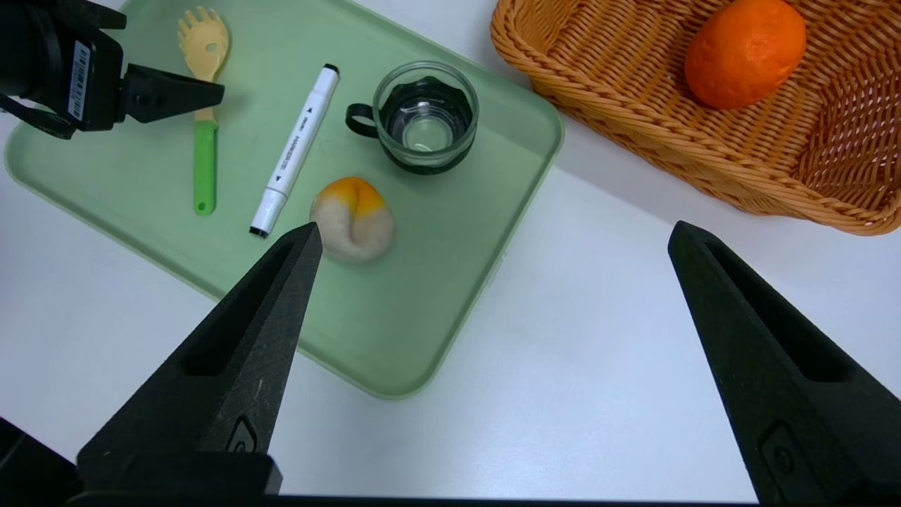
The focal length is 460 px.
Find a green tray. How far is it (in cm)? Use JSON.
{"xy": [389, 307], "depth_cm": 34.4}
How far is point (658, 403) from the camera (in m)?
0.336
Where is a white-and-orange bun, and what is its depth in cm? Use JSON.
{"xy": [352, 215], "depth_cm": 31.8}
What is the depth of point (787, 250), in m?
0.367
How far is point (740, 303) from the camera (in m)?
0.087
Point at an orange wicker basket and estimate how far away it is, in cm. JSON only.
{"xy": [792, 155], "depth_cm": 36.8}
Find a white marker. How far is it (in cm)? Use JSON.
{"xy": [276, 192], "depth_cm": 34.7}
